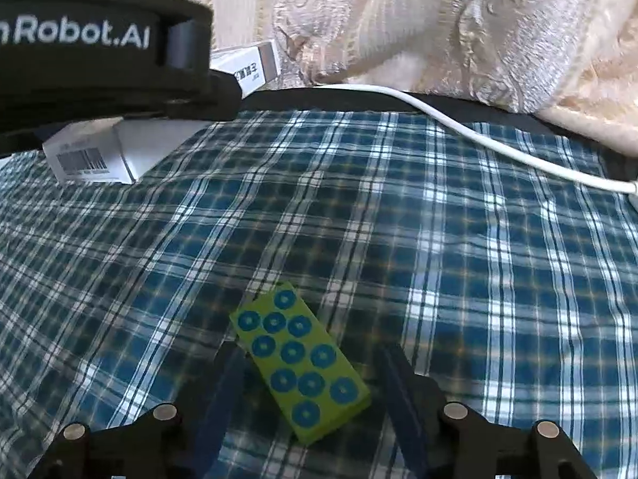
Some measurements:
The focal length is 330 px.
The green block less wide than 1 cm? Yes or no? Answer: no
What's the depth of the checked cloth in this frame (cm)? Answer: roughly 13.2 cm
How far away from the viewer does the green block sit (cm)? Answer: roughly 11.5 cm
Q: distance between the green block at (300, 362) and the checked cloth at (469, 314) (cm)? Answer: roughly 7.7 cm
